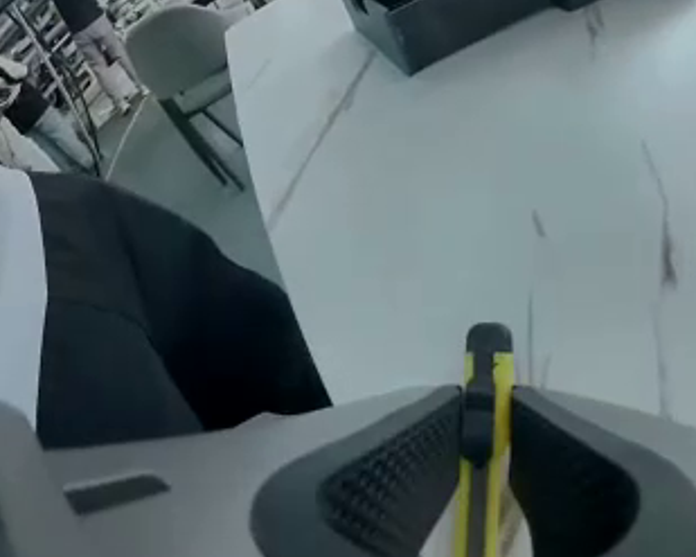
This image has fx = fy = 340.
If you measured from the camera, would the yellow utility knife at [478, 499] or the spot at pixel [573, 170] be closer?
The yellow utility knife at [478, 499].

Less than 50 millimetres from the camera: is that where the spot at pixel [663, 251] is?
Nope.

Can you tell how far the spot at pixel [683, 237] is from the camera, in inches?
3.6 inches.

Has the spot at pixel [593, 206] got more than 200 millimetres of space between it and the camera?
Nope.

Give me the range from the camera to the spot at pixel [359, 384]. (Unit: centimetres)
14.2 centimetres.

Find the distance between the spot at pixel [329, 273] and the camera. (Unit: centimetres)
17.2 centimetres.

